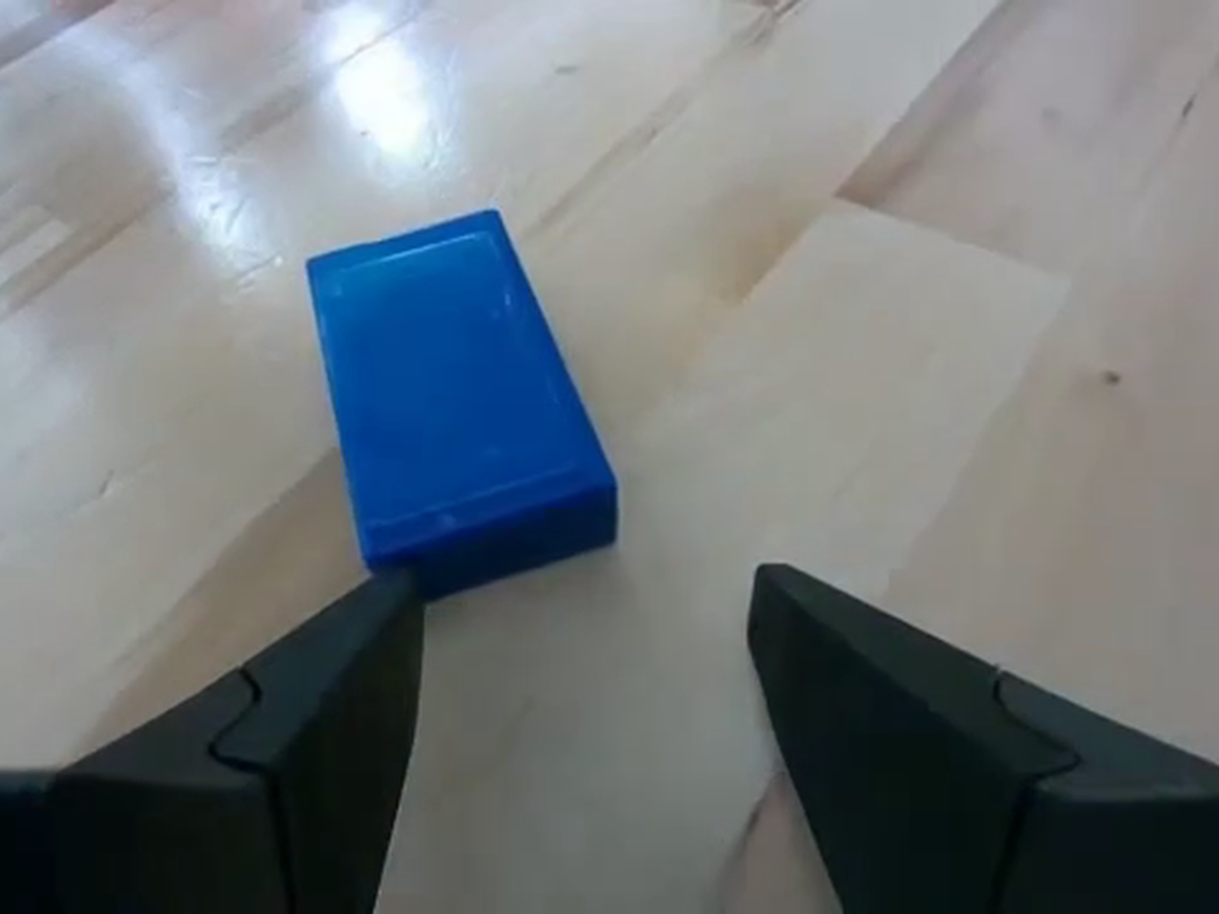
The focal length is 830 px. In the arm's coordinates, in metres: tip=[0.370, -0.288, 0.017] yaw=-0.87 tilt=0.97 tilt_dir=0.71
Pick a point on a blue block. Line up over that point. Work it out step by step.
Blue block: at (453, 382)
Where the gripper would land: (580, 623)
Error right in the picture ~ -0.018 m
Error up in the picture ~ 0.032 m
Picture right, in the arm's axes = (cos(yaw), sin(yaw)) = (cos(-0.87), sin(-0.87)) = (0.645, -0.764)
Picture up, in the arm's axes = (-sin(yaw), cos(yaw)) = (0.764, 0.645)
Move = error right * picture right + error up * picture up = -0.018 * (0.645, -0.764) + 0.032 * (0.764, 0.645) = (0.013, 0.034) m
Goal = tip + move = (0.370, -0.288) + (0.013, 0.034) = (0.383, -0.254) m
Distance to move = sqrt(0.013**2 + 0.034**2) = 0.036 m
Lined up already (within 0.02 m)? 0.036 >= 0.02, so no
